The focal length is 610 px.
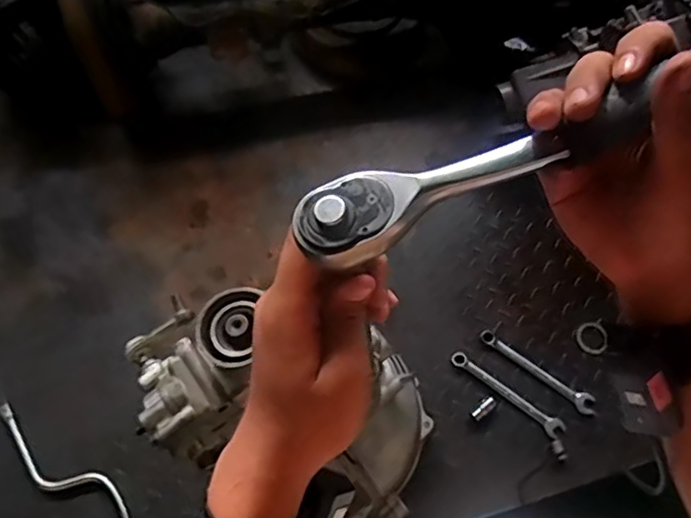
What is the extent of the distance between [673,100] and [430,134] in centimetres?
92.7

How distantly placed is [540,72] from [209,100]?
0.57 metres

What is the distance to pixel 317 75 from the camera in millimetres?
1120

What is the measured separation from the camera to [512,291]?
94.9 cm

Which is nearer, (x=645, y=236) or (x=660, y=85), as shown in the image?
(x=660, y=85)

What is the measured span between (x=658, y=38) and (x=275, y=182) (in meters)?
0.79

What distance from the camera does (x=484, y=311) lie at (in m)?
0.94

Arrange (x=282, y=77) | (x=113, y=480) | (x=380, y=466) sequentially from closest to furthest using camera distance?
1. (x=380, y=466)
2. (x=113, y=480)
3. (x=282, y=77)

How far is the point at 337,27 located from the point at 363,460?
2.380ft

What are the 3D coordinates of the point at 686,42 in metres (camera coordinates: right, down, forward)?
(0.551, -0.351, 0.936)

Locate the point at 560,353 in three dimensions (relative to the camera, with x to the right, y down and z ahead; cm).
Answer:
(32.9, 14.5, 90.6)

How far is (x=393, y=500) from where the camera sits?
74.6cm

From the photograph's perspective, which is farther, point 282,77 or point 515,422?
point 282,77

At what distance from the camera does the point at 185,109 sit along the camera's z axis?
3.552ft

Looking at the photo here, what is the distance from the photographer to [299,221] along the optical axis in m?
0.28

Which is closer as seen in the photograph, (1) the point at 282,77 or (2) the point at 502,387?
(2) the point at 502,387

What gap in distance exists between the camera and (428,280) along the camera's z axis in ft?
3.16

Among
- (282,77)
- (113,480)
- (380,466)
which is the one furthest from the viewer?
(282,77)

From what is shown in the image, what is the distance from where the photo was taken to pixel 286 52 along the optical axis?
113.0 centimetres

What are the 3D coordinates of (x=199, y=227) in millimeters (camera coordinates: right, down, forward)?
(-229, -50, 976)

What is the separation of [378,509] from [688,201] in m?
0.56

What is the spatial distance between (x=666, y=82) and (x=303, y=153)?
32.60 inches

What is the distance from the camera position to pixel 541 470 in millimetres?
822
